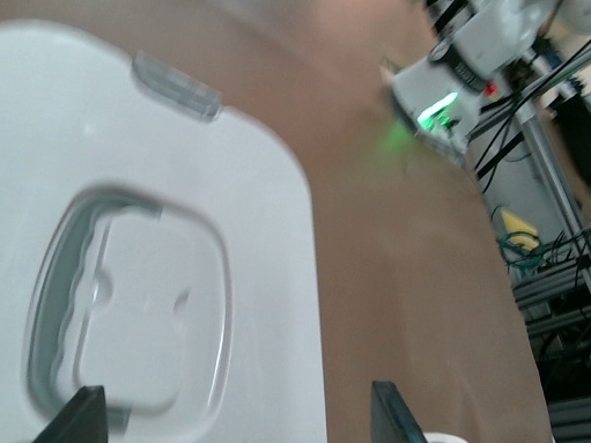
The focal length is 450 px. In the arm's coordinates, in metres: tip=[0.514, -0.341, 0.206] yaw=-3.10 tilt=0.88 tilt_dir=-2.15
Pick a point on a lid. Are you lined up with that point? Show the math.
Lid: at (243, 230)
Spot straight below the gripper: (164, 422)
Gap right in the picture ~ 0.043 m
Gap up in the picture ~ 0.126 m
Picture right, in the arm's axes = (cos(yaw), sin(yaw)) = (cos(-3.10), sin(-3.10)) = (-0.999, -0.042)
Picture up, in the arm's axes = (-sin(yaw), cos(yaw)) = (0.042, -0.999)
Move = gap right * picture right + gap up * picture up = 0.043 * (-0.999, -0.042) + 0.126 * (0.042, -0.999) = (-0.038, -0.128) m
Goal = tip + move = (0.514, -0.341) + (-0.038, -0.128) = (0.476, -0.469) m
Length of the move = sqrt((-0.038)**2 + (-0.128)**2) = 0.134 m
Lined up (within 0.02 m)? 0.134 >= 0.02, so no
